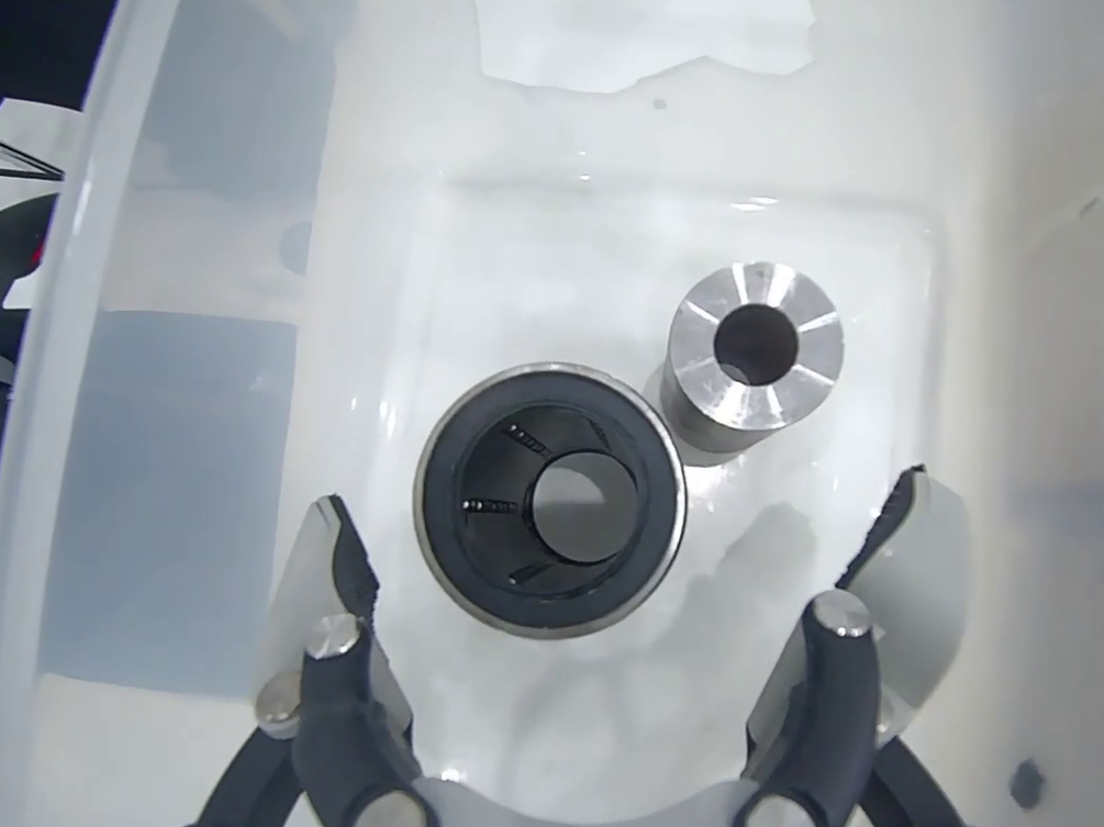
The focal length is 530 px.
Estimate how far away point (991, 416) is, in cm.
14.2
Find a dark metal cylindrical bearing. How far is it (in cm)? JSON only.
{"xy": [552, 481], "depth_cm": 16.7}
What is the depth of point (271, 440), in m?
0.165
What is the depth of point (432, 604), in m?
0.167
